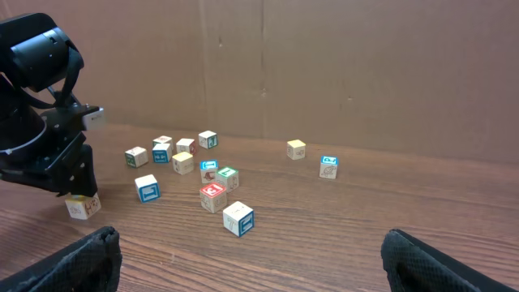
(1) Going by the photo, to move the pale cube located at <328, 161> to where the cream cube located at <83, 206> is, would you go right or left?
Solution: left
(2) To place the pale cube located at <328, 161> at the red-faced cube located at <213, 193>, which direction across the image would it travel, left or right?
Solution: left
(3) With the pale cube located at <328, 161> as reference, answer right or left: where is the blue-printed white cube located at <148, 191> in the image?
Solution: left
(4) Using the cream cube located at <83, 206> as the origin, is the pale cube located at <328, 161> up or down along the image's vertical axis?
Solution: up
